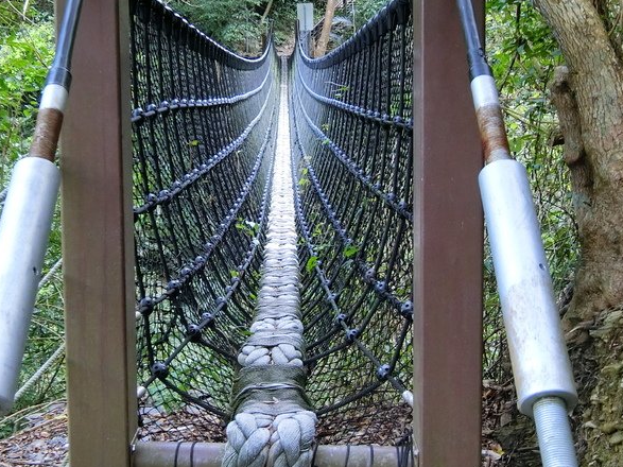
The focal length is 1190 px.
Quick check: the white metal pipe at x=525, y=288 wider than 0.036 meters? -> Yes.
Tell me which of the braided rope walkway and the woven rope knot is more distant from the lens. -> The braided rope walkway.
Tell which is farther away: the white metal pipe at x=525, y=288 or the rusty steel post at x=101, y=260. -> The rusty steel post.
